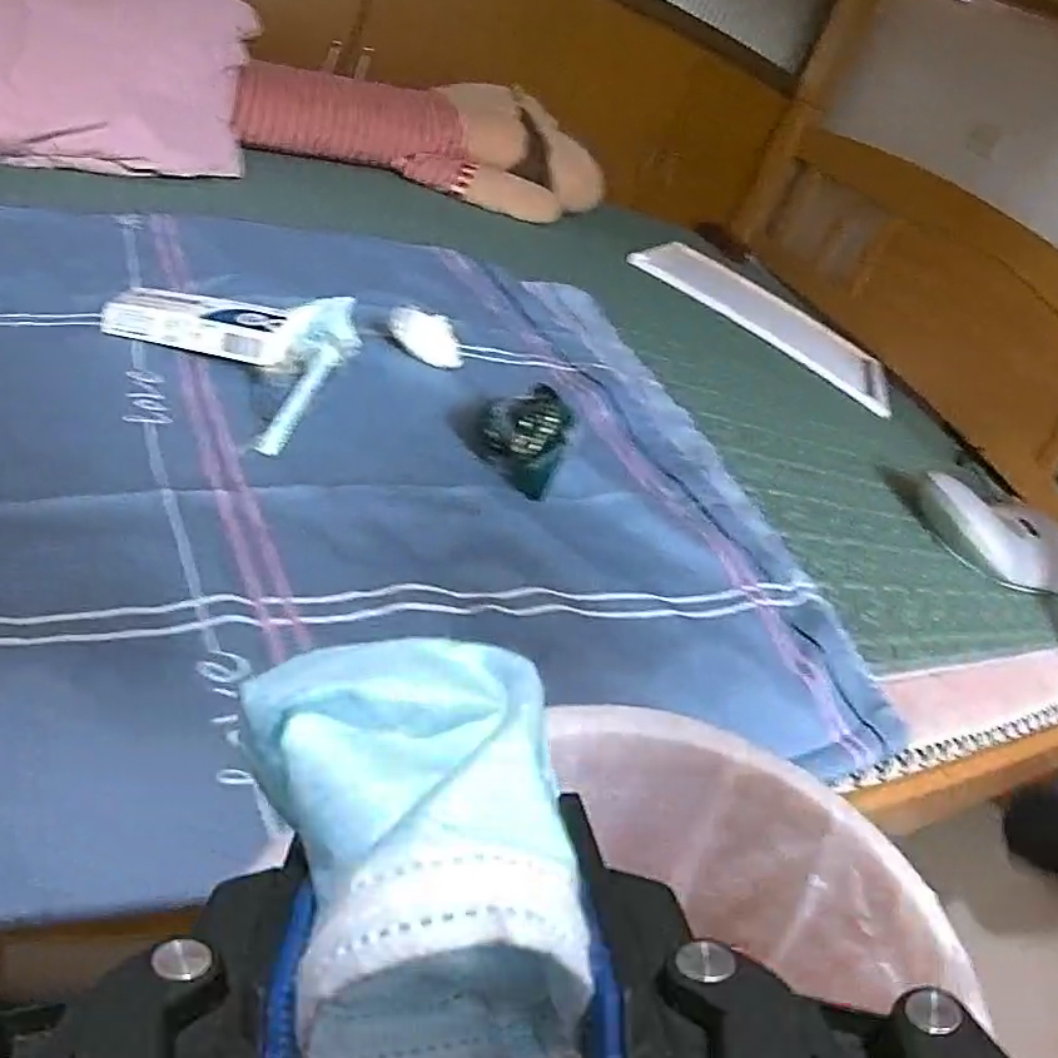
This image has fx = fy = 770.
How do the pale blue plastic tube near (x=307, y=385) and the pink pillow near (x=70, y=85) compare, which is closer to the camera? The pale blue plastic tube.
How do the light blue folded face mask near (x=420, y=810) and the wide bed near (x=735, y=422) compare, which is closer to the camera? The light blue folded face mask.
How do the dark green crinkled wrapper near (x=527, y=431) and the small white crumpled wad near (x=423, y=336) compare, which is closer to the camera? The dark green crinkled wrapper.
